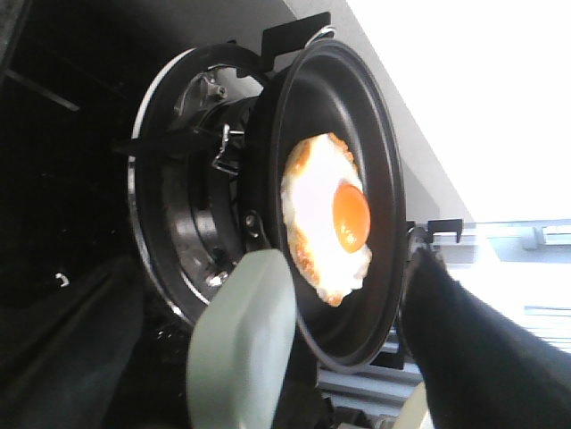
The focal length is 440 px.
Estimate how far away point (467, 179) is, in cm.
95.5
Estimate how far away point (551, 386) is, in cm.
6.5
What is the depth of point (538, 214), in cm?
112.0
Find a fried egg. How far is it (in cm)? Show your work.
Position in the image: (329, 217)
Edges: (309, 137), (343, 298)
Apparent size = sqrt((343 - 309)**2 + (298 - 137)**2) = 165 px
Actual size ~ 9.4 cm
Distance from the camera = focal length * actual size / apparent size = 440 * 9.4 / 165 = 25.1 cm
